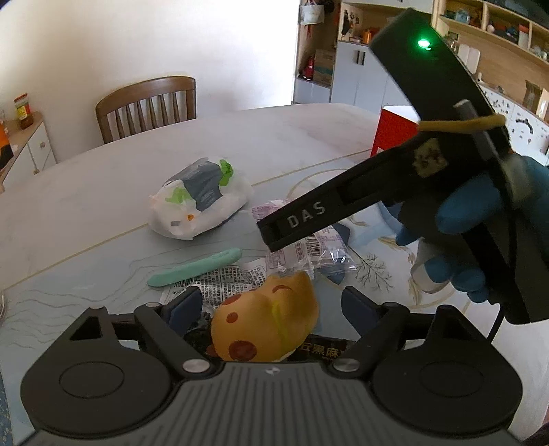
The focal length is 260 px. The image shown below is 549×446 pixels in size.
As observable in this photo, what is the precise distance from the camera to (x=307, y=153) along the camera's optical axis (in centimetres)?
41.4

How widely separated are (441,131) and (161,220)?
0.238 metres

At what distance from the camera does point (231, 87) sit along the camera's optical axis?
43.78 inches

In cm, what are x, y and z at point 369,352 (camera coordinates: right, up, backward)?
(2.8, -3.5, -6.4)

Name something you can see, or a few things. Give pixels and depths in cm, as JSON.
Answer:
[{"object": "packet", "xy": [309, 247], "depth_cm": 21.4}, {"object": "orange-yellow soft toy", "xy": [264, 323], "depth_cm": 12.6}, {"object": "printed wrapper", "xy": [223, 281], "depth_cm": 20.1}, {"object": "mint-green stick", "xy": [196, 268], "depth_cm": 20.0}]

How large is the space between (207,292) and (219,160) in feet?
0.503

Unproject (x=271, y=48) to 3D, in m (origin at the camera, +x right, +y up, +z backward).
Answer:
(-0.002, 0.916, -1.071)

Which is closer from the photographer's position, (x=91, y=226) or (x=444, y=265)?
(x=444, y=265)

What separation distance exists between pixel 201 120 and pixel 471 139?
53.1 cm

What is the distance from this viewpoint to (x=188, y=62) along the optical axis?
35.99 inches

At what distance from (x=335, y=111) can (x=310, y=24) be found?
2.634 m

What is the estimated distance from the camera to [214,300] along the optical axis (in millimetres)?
189

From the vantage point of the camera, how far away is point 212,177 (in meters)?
0.268

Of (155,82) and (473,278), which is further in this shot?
(155,82)

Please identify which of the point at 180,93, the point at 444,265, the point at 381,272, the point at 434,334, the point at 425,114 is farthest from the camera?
the point at 180,93

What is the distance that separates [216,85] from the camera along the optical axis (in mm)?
1063

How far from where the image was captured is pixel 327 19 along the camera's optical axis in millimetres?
2194

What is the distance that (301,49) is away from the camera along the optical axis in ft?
8.153
